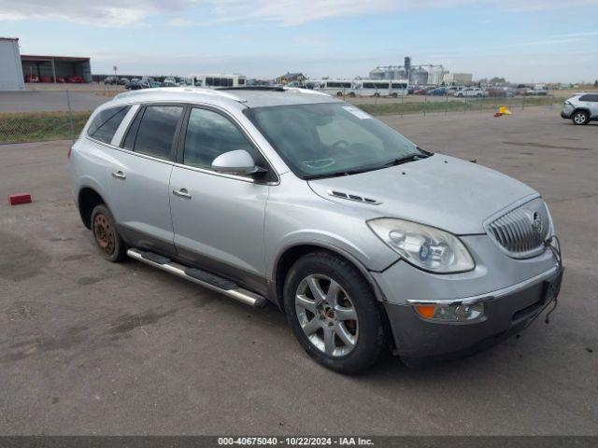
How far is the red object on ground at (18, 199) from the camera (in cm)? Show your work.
Edge pixels: (8, 200), (31, 197)
Physical size ~ 37.2 cm
Size in the image = sqrt((31 - 8)**2 + (200 - 197)**2) = 23 px
Focal length ~ 520 px
Distance = focal length * physical size / size in the image = 520 * 37.2 / 23 = 841.0 cm
